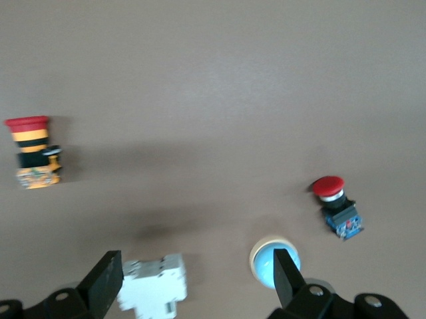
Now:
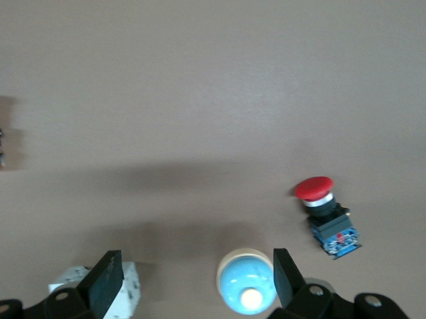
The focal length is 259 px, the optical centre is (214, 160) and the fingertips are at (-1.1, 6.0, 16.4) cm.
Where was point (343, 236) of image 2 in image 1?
[351, 222]
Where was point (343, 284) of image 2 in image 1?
[351, 261]
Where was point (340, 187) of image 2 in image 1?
[346, 183]
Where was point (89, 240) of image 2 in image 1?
[140, 237]
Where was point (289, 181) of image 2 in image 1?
[306, 180]
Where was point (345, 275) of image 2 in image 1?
[352, 253]
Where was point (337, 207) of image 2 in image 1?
[346, 200]
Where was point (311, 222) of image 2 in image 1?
[325, 212]
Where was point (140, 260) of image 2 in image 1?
[186, 252]
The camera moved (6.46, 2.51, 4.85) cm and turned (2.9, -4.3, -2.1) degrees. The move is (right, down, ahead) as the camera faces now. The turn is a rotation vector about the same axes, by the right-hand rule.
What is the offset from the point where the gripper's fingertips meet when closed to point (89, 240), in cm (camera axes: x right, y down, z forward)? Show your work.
In image 1: (140, 237)
Lens distortion: small
With the camera's turn undone = (140, 237) rotated by (-2.9, 4.3, 2.1) degrees = (157, 247)
Shift in x = 157 − 89 = 68 px
Pixels from centre = 157 − 214 = -57 px
Depth = (focal length × move right − pixels from centre × move ahead) / shift = (259 × 6.46 − (-57) × 4.85) / 68 = (1673.14 − (-276.45)) / 68 = 1949.59 / 68 = 28.7 cm
Right of the camera ≈ -14.0 cm
Down from the camera ≈ 9.0 cm
From the fingertips = (right, down, depth) − fingertips = (-14.0, 9.0, 28.7) − (-1.1, 6.0, 16.4) = (-12.9, 3.0, 12.3) cm
If I closed now, would that point be between the fingertips? no
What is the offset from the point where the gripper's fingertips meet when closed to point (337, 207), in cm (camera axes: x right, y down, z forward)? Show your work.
In image 1: (346, 200)
Lens distortion: small
With the camera's turn undone = (346, 200) rotated by (-2.9, 4.3, 2.1) degrees = (371, 221)
Shift in x = 371 − 337 = 34 px
Pixels from centre = 371 − 214 = 157 px
Depth = (focal length × move right − pixels from centre × move ahead) / shift = (259 × 6.46 − 157 × 4.85) / 34 = (1673.14 − 761.45) / 34 = 911.69 / 34 = 26.8 cm
Right of the camera = (x − centre x) × depth / focal length = (337 − 214) × 26.8 / 259 = 12.7 cm
Down from the camera = (y − centre y) × depth / focal length = (207 − 160) × 26.8 / 259 = 4.9 cm
From the fingertips = (right, down, depth) − fingertips = (12.7, 4.9, 26.8) − (-1.1, 6.0, 16.4) = (13.8, -1.1, 10.4) cm
If I closed now, would that point be between the fingertips? no
